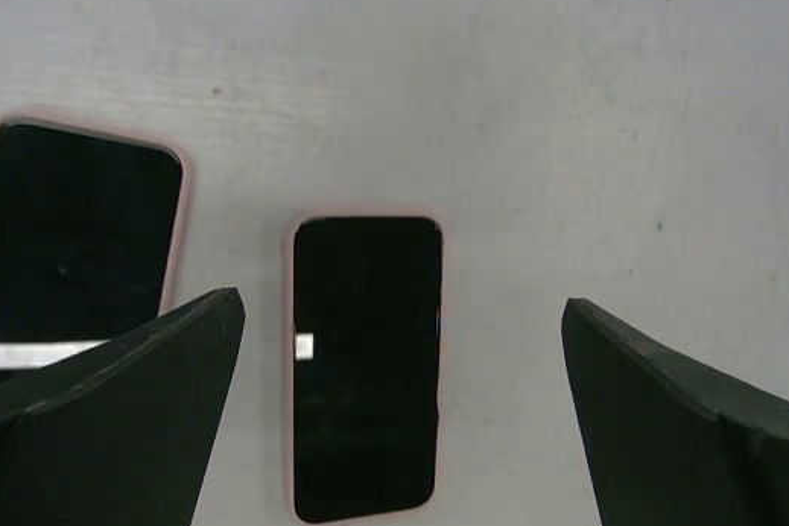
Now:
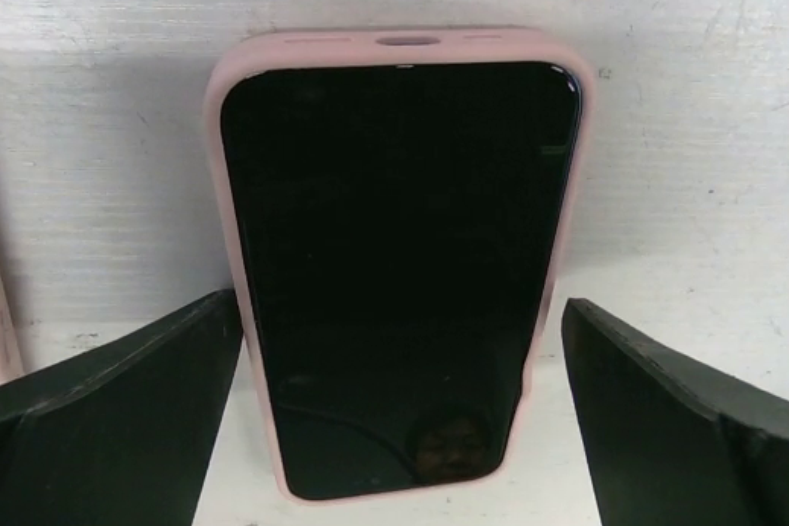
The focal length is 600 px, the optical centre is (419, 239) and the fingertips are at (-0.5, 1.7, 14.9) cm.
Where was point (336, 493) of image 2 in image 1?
[327, 516]
